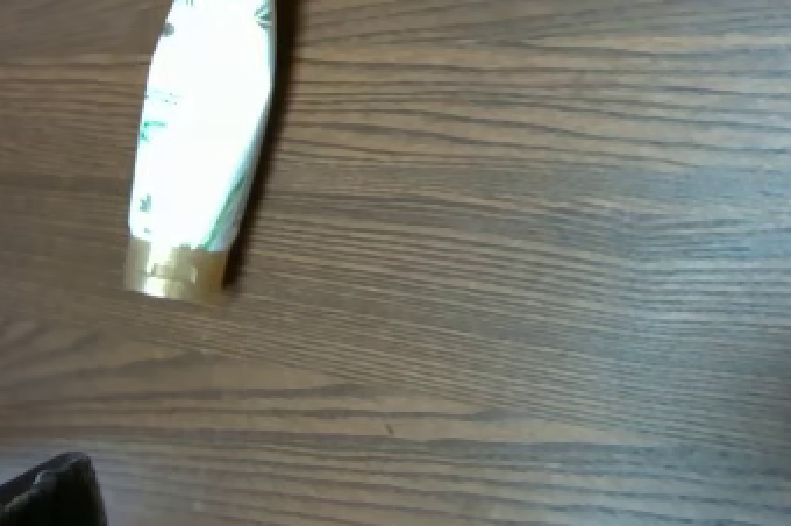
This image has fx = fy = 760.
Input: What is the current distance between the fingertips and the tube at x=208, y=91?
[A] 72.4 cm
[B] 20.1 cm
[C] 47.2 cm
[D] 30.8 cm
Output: D
